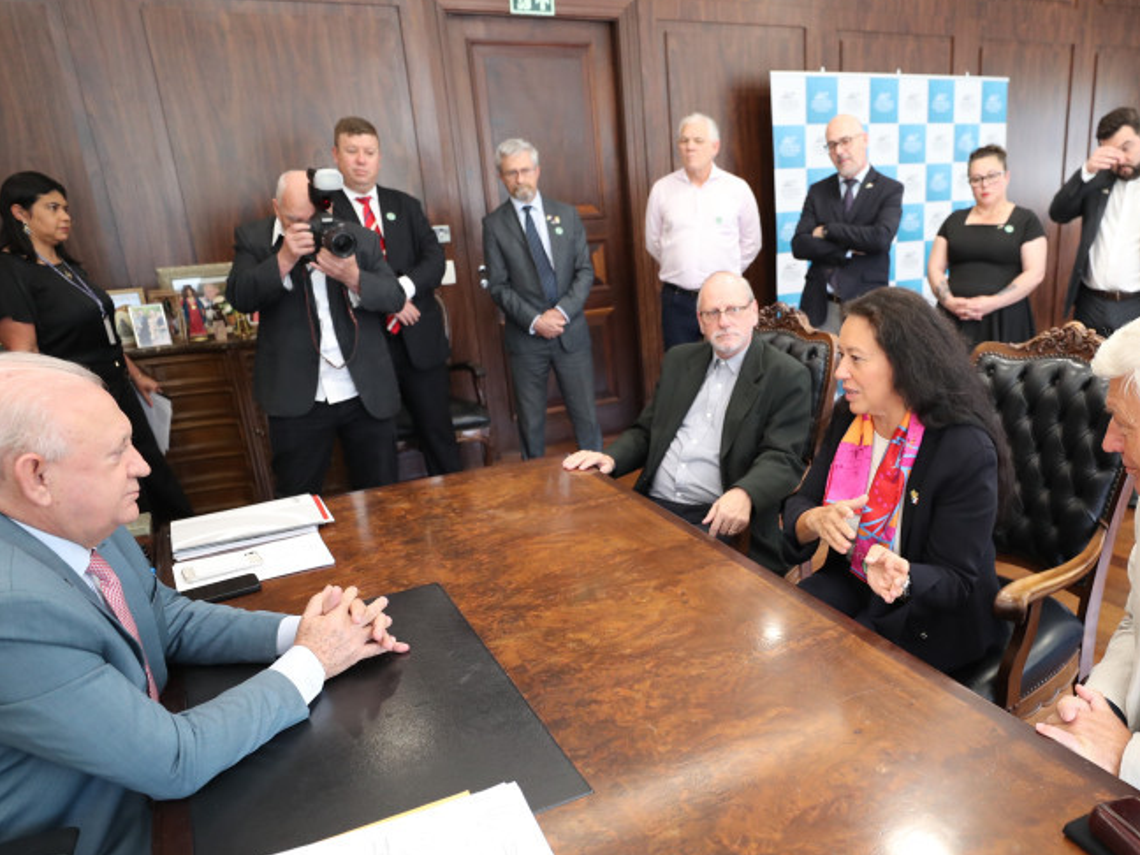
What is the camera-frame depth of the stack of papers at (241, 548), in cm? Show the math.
Edges: (171, 553), (333, 521)
Real size parallel to the image plane ~ 34.0 cm
Size in pixels = sqrt((333 - 171)**2 + (553 - 521)**2) = 165 px
Focal length ~ 820 px
Depth = focal length * real size / size in pixels = 820 * 34.0 / 165 = 169.0 cm
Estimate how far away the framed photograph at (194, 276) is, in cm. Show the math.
Edges: (157, 281), (228, 275)
Real size parallel to the image plane ~ 32.4 cm
Size in pixels = sqrt((228 - 157)**2 + (281 - 275)**2) = 71 px
Depth = focal length * real size / size in pixels = 820 * 32.4 / 71 = 374.2 cm
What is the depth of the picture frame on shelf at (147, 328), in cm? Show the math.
Edges: (144, 303), (154, 347)
Real size parallel to the image plane ~ 19.4 cm
Size in pixels = sqrt((154 - 144)**2 + (347 - 303)**2) = 45 px
Depth = focal length * real size / size in pixels = 820 * 19.4 / 45 = 353.5 cm
